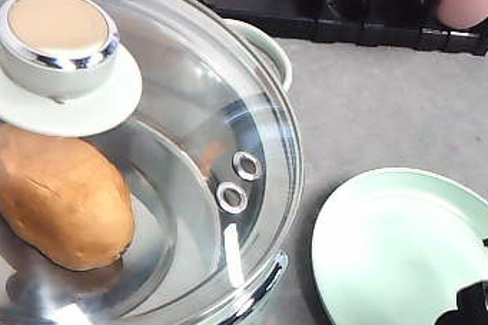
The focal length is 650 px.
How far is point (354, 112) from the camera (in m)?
0.60
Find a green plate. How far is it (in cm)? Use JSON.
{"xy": [398, 235], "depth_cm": 53.7}
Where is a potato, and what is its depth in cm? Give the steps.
Pixel: (55, 189)
Opposite edges: (24, 240), (91, 146)
Apparent span = √((91 - 24)² + (240 - 146)²) = 115 px
Actual span ≈ 6.4 cm
Distance = focal length × actual span / apparent span = 650 × 6.4 / 115 = 36.2 cm
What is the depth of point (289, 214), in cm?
32.8
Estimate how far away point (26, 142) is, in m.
0.34
